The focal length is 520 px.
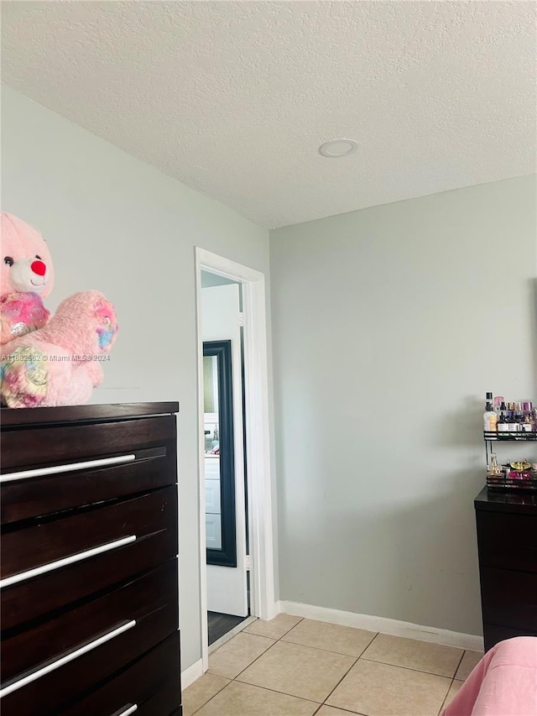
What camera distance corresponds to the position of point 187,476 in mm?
2621

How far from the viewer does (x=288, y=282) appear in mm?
3469

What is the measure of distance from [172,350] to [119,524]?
1231 millimetres

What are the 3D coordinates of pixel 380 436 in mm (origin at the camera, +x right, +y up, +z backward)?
(668, -465, -3104)

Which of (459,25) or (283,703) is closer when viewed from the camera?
(459,25)

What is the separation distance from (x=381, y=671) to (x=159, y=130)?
2.74 meters

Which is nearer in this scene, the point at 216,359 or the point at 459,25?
the point at 459,25

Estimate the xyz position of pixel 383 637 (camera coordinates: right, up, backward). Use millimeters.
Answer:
(651, -1589, -2961)

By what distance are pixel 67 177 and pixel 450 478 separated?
2.42 m

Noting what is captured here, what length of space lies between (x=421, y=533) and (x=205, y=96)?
2.47 metres

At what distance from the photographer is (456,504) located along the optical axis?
2.87 m

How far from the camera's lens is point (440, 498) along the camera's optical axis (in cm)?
291

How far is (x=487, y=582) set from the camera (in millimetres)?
2332

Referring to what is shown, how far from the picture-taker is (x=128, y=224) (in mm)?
2373

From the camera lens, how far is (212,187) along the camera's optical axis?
2.81 m

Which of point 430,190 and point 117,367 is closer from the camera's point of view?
point 117,367

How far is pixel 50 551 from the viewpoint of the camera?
4.10ft

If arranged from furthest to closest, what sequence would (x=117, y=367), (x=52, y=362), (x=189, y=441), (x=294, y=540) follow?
1. (x=294, y=540)
2. (x=189, y=441)
3. (x=117, y=367)
4. (x=52, y=362)

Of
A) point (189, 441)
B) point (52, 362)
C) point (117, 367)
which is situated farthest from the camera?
point (189, 441)

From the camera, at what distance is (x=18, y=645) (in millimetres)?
1158

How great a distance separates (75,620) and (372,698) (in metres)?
1.67

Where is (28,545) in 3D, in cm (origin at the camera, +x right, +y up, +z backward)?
(-55, -43, -120)

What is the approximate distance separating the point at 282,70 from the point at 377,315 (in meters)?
1.65
